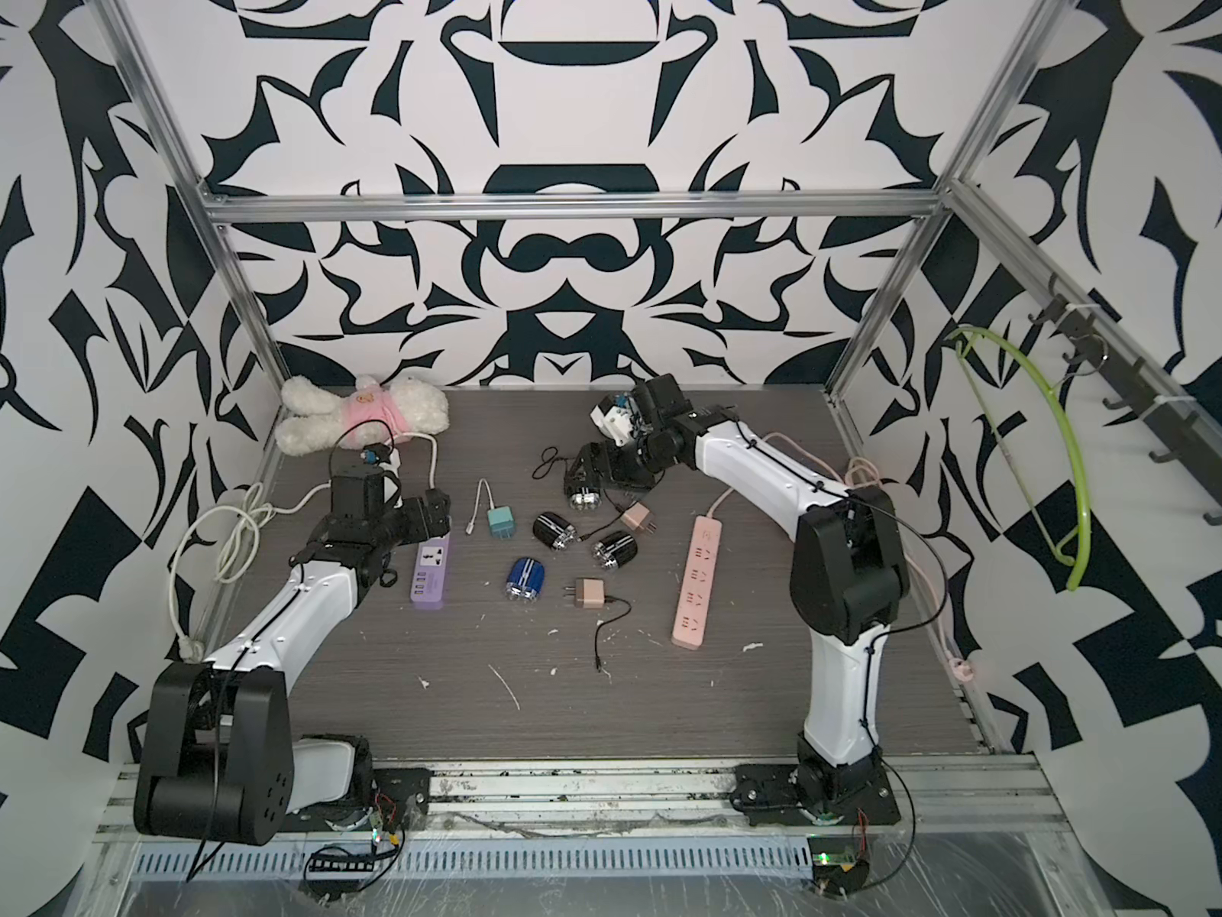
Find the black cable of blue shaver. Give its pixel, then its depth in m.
(609, 597), 0.917 m
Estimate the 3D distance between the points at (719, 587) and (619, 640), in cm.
18.5
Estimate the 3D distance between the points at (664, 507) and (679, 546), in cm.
7.5
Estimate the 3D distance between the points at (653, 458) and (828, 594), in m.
0.316
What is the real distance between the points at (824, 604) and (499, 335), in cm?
80.6
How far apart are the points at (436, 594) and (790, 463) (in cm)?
56.0
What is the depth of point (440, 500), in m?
0.810
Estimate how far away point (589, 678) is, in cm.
85.4
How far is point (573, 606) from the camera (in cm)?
92.3
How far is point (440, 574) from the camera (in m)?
0.928
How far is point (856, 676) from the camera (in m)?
0.588
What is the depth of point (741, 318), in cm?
113.9
